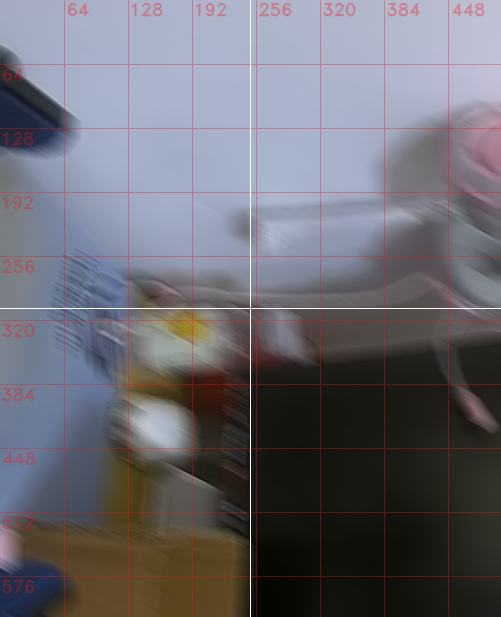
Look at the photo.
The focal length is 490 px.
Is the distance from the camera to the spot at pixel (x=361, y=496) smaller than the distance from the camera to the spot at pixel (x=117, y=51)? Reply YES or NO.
NO.
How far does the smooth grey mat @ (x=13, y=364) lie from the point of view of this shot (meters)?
0.282
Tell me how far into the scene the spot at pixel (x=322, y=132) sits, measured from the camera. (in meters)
0.347
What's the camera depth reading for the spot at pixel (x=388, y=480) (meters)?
0.339
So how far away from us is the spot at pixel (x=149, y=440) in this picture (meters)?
0.398
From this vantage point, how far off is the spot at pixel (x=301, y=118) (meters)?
0.336
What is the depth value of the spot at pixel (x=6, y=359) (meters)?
0.276
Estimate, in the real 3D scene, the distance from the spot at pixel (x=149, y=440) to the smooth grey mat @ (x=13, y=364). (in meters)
0.155
